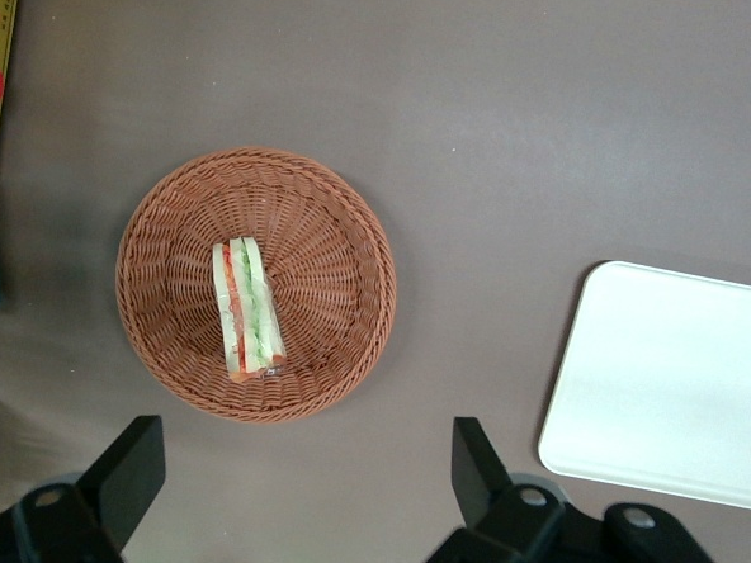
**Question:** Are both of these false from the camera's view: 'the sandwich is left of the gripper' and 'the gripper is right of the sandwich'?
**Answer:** no

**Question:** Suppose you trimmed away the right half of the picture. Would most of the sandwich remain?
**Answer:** yes

